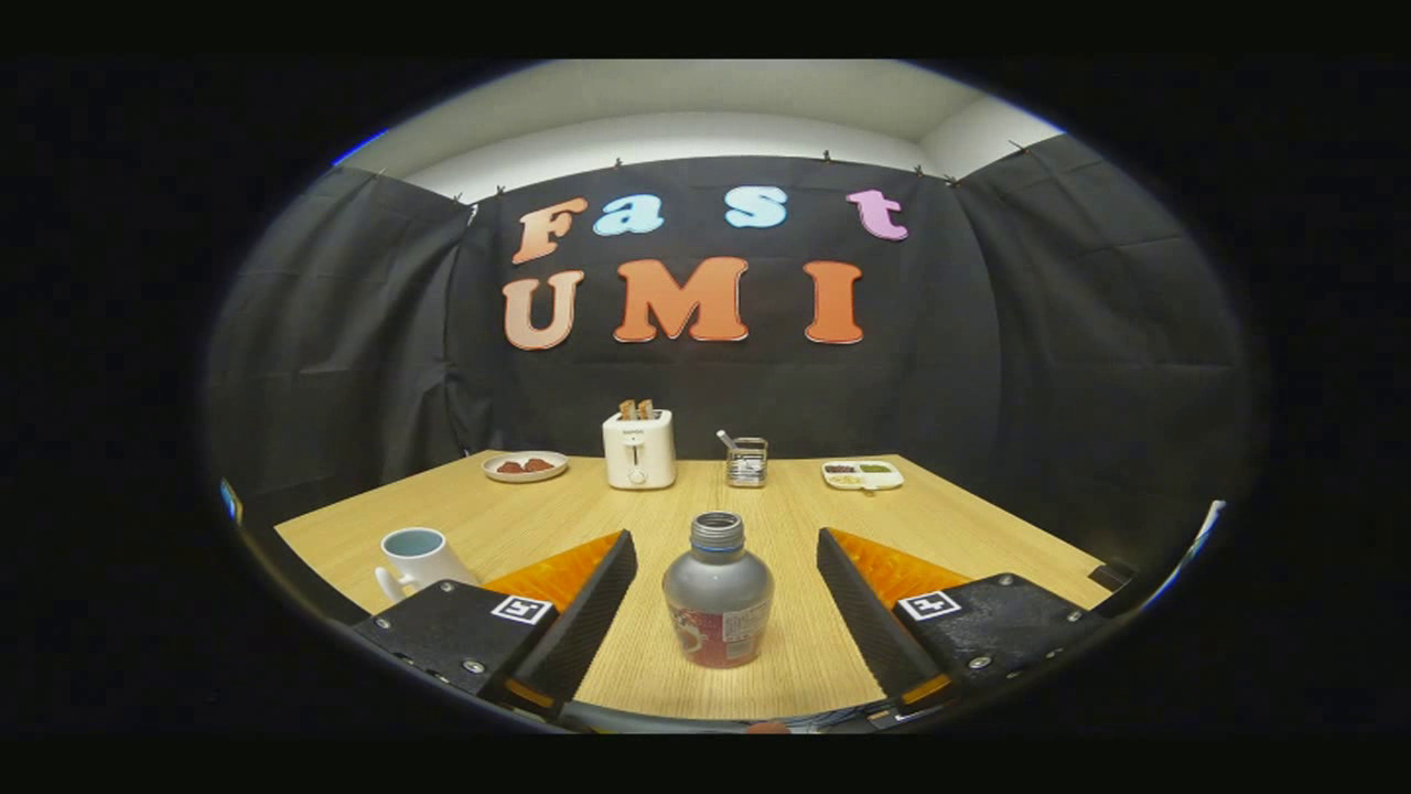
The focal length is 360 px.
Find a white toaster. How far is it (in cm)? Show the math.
Pixel: (638, 449)
Edge pixels: (604, 453), (673, 447)
Apparent size = sqrt((673 - 604)**2 + (453 - 447)**2) = 69 px
Physical size ~ 15.0 cm
Depth = focal length * physical size / apparent size = 360 * 15.0 / 69 = 78.3 cm
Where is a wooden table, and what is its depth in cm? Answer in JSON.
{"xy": [970, 518], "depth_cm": 49.7}
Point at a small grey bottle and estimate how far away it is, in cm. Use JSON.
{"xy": [718, 596], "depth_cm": 19.5}
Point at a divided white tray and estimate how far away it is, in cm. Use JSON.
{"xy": [862, 475], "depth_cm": 75.5}
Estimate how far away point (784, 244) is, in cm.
93.5
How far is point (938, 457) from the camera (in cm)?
95.5
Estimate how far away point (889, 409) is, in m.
0.969
